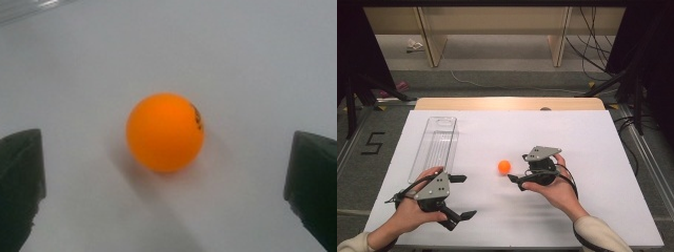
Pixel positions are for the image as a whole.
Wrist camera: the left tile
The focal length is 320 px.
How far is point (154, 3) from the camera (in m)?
0.278
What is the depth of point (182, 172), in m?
0.178
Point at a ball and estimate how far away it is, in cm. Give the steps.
Pixel: (164, 130)
Endpoints: (152, 95), (176, 170)
Span in the image = sqrt((176 - 152)**2 + (170 - 95)**2) = 79 px
True span ~ 3.9 cm
Distance from the camera = focal length * true span / span in the image = 320 * 3.9 / 79 = 15.8 cm
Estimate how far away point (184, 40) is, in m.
0.248
